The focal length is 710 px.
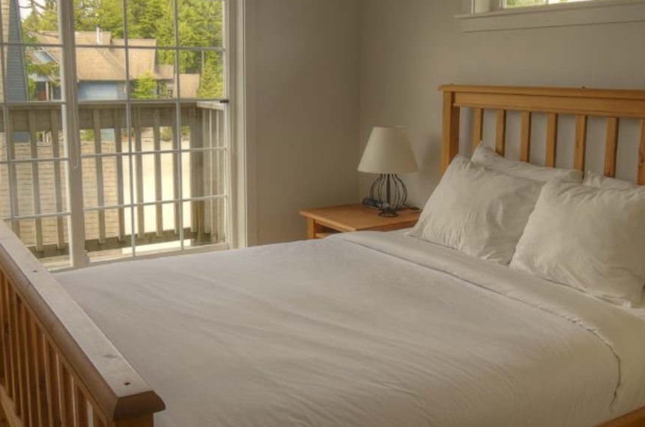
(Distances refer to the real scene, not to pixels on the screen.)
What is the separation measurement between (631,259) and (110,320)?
1.64 m

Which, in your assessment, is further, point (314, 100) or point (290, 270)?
point (314, 100)

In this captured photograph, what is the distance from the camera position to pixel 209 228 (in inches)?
160

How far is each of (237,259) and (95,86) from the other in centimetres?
137

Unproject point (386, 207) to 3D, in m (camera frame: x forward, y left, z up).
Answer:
(3.92, -0.35, 0.03)

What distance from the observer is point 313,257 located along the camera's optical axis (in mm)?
2815

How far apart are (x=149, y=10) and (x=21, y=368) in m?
2.10

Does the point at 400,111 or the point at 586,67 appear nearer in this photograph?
the point at 586,67

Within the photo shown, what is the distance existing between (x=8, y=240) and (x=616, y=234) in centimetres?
197

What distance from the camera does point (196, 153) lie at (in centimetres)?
392

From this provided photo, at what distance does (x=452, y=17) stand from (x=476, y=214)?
122cm

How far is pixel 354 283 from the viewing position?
8.15ft

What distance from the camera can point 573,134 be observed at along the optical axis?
9.87 feet

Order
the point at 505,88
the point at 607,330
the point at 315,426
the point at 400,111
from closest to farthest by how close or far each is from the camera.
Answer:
the point at 315,426 < the point at 607,330 < the point at 505,88 < the point at 400,111

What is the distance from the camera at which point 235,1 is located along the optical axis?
3.80 metres

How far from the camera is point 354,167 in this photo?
4.32 m

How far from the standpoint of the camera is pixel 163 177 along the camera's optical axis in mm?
3826

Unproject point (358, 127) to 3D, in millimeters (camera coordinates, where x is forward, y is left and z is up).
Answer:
(4273, -216, 523)

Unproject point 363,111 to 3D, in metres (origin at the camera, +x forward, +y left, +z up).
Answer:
(4.23, -0.25, 0.61)

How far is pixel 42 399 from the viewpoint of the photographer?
192cm

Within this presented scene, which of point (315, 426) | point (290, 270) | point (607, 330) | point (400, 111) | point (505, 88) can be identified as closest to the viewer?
point (315, 426)

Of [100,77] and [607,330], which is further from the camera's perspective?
[100,77]

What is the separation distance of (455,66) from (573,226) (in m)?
1.38
